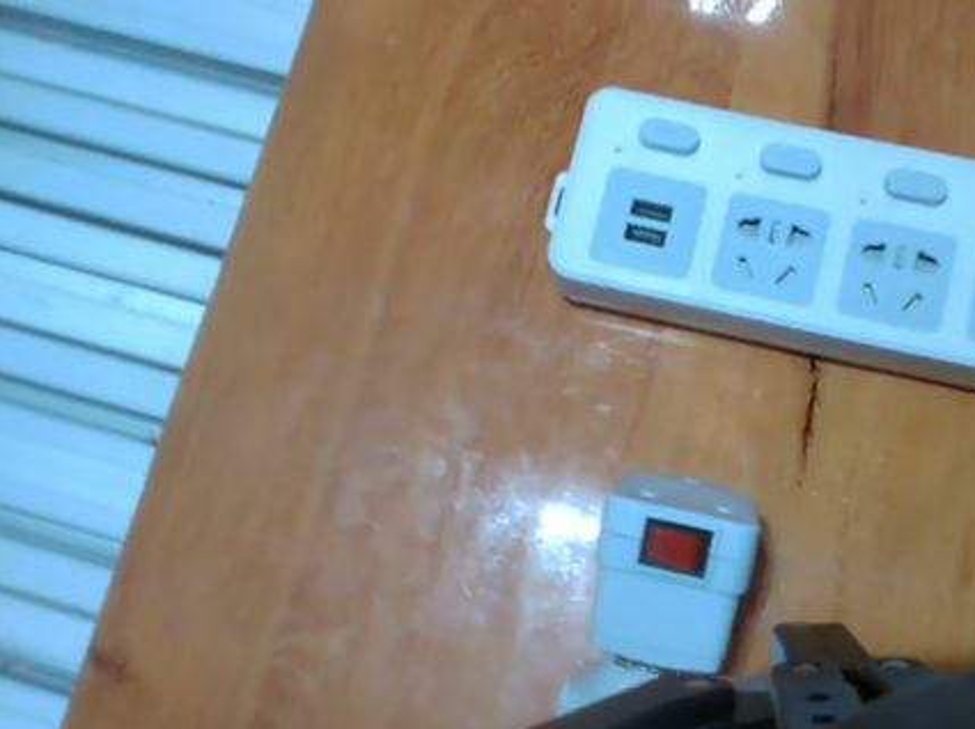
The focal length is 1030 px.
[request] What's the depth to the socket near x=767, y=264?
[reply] 13.5 inches.
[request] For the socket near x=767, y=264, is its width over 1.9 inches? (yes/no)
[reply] No.
